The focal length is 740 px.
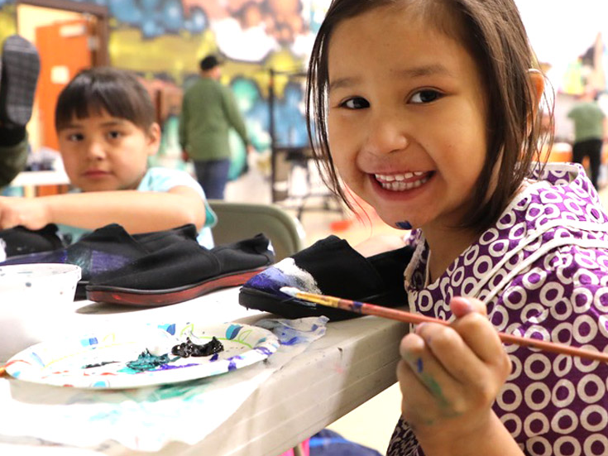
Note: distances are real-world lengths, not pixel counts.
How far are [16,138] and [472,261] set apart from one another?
1560 millimetres

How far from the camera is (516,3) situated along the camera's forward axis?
0.92 metres

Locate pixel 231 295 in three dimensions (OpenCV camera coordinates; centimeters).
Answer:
(-10, 9, 102)

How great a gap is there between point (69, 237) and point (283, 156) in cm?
664

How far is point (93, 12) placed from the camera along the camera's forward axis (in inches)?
233

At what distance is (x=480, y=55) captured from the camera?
82cm

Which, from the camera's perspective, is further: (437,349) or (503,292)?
(503,292)

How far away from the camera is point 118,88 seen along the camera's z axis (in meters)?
1.68

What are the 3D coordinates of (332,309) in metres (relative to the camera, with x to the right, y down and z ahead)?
(0.03, 0.09, 0.83)

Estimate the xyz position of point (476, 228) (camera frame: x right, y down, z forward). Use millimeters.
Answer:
(199, 0, 853)

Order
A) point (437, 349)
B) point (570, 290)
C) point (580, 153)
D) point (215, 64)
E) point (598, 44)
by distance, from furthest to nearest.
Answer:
point (598, 44)
point (580, 153)
point (215, 64)
point (570, 290)
point (437, 349)

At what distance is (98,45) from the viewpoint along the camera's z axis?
6.07 metres

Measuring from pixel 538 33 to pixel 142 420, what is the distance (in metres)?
12.4

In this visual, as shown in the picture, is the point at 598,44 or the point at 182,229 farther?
the point at 598,44

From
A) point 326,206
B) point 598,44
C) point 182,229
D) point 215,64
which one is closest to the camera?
point 182,229

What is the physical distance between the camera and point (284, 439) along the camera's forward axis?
2.06 feet

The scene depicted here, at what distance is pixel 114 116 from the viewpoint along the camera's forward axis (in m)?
1.66

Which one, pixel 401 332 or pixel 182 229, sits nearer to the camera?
pixel 401 332

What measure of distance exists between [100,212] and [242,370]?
0.74 m

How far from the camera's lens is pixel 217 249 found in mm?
1106

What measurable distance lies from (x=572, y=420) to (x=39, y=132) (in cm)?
594

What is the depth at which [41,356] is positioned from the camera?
68 cm

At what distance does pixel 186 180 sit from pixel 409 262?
2.59 ft
